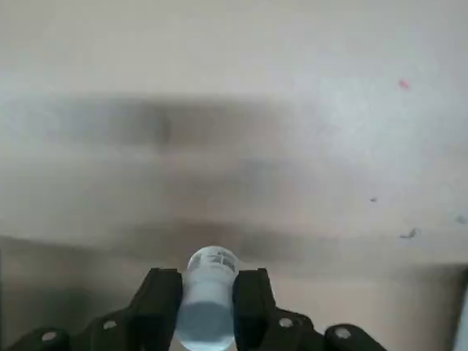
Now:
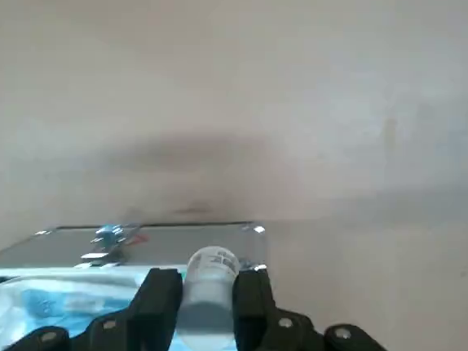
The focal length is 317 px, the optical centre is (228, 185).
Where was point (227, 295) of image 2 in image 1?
moved
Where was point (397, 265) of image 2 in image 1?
hidden
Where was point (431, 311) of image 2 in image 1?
out of view
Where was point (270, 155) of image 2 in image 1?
[3, 143]
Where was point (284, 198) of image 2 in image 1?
[23, 207]
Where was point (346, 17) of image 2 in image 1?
out of view
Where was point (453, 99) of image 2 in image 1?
[260, 107]
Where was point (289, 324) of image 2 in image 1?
on the gripper
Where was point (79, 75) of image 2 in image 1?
out of view
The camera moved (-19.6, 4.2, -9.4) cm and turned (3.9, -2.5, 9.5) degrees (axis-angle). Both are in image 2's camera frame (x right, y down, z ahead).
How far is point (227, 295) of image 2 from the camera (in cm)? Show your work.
Match in image 1: it moved, so can't triangulate
Depth ≈ 12.7 cm
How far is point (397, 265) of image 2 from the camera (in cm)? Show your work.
Match in image 1: hidden, so can't triangulate
Depth ≈ 33.1 cm
